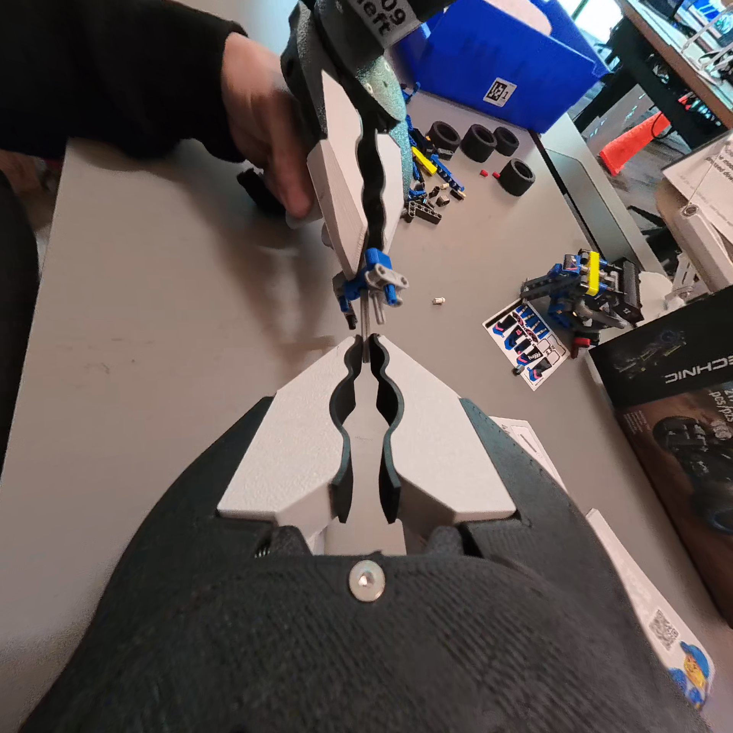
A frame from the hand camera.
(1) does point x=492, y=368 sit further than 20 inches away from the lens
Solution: no
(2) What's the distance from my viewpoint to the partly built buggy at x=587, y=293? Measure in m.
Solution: 0.283 meters
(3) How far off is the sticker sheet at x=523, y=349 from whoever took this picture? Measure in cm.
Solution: 30.5 centimeters
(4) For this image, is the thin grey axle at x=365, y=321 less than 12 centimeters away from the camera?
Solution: no
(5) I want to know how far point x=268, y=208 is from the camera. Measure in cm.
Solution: 25.3 centimeters
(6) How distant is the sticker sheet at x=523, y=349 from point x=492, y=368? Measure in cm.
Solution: 5.2 centimeters
